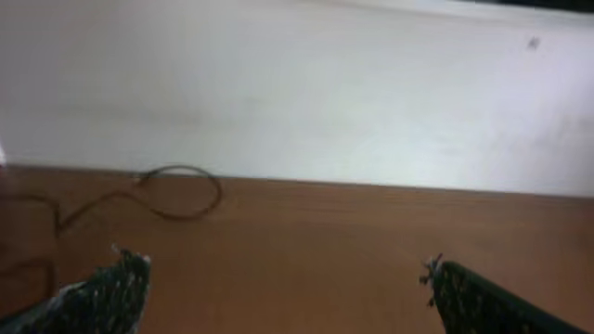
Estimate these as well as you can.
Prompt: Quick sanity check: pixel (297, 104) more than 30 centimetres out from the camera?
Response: Yes

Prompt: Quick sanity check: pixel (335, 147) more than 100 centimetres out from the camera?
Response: No

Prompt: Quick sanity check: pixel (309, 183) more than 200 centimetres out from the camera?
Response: No

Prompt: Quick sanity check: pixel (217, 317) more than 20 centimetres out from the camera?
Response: Yes

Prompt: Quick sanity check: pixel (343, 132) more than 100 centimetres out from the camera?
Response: No

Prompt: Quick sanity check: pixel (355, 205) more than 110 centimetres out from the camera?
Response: No

